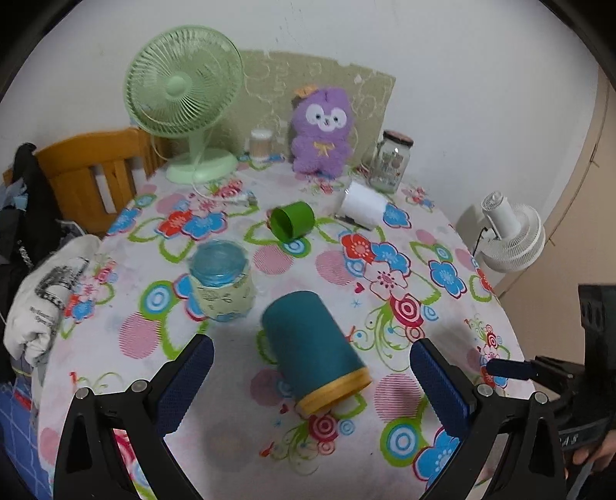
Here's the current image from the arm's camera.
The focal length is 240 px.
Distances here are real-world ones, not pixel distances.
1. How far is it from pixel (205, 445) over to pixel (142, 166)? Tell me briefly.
roughly 69.5 centimeters
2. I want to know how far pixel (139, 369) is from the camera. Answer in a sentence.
The camera is 18.4 centimeters from pixel (139, 369).
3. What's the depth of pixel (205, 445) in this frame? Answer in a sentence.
It's 15.3 centimeters away.
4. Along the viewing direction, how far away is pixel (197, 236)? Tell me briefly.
Roughly 32.8 centimeters from the viewpoint.
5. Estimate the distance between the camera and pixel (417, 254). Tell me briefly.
38.6 centimeters.
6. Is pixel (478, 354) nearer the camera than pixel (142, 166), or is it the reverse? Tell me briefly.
Going with pixel (478, 354).
